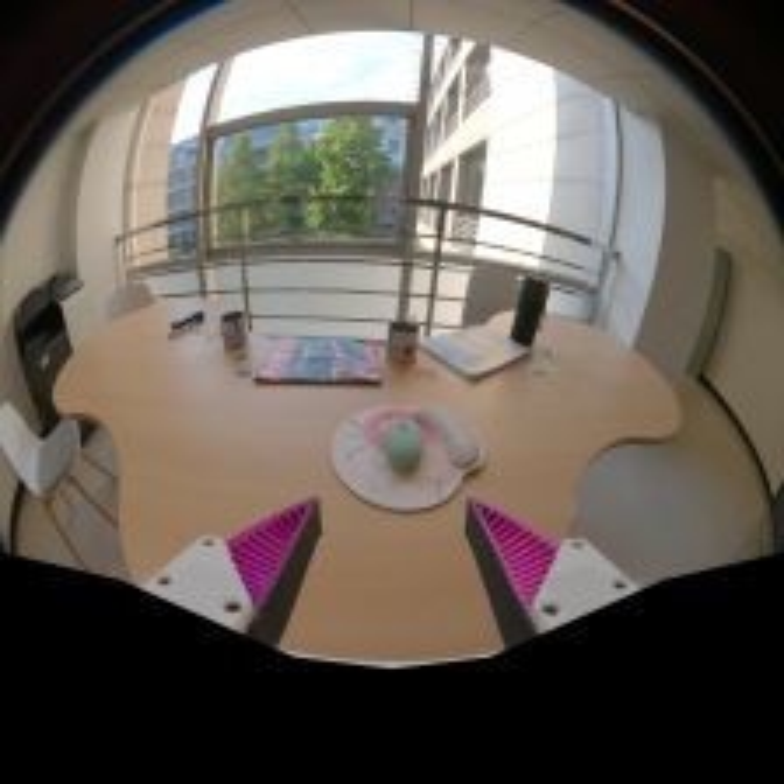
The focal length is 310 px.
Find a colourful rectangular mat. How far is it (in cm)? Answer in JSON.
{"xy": [320, 358], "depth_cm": 70.7}
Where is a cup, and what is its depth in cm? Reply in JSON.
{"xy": [236, 334], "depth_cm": 70.5}
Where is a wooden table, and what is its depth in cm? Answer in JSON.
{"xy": [211, 439], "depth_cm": 47.3}
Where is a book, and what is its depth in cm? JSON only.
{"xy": [474, 351], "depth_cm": 78.8}
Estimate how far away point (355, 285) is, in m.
2.010
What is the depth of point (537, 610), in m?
0.062
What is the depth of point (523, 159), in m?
1.797
